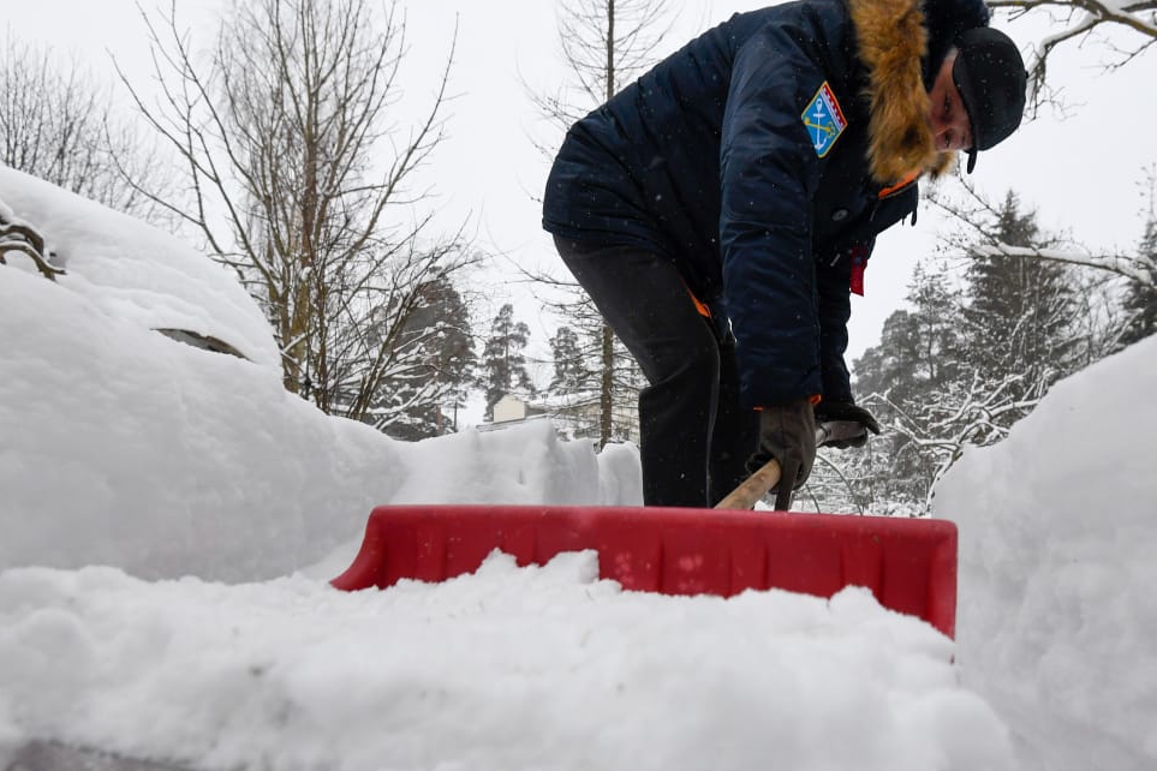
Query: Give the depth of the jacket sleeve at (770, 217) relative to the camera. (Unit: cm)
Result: 106.6 cm
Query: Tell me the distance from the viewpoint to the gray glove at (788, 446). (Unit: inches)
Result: 42.6 in
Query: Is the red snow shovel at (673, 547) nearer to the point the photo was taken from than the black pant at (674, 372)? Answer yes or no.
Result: yes
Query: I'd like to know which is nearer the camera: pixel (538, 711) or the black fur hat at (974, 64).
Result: pixel (538, 711)
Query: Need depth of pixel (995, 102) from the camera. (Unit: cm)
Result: 117.8 cm
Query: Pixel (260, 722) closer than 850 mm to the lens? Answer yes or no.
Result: yes
